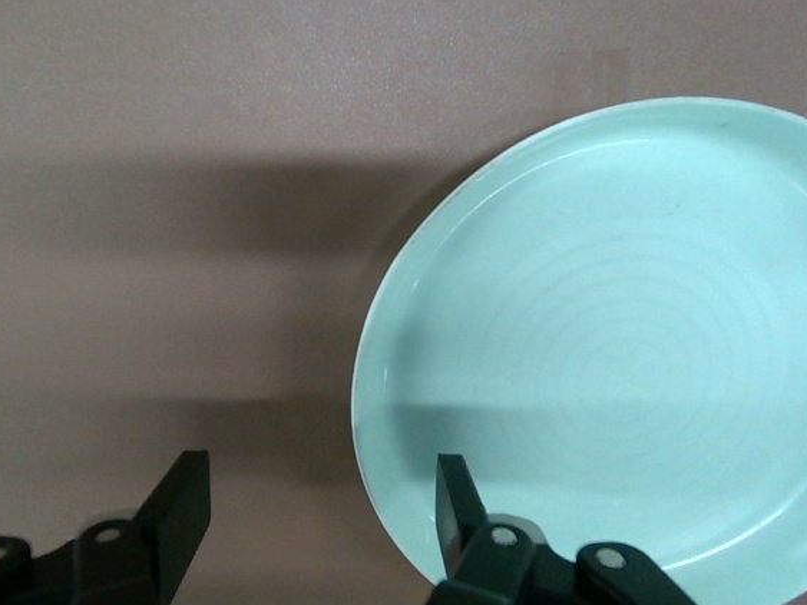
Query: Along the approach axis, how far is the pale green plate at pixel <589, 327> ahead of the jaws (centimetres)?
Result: Moving straight along its axis, the tool tip reaches the level of the pale green plate at pixel <589, 327> after 2.2 cm.
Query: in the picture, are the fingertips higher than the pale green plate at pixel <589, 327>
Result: No.
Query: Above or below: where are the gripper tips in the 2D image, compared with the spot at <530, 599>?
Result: In the 2D image, the gripper tips are above the spot at <530, 599>.
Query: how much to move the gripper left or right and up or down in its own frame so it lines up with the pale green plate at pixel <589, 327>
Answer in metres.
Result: The alignment correction needed for the pale green plate at pixel <589, 327> in the gripper frame is 0.087 m right and 0.041 m up.
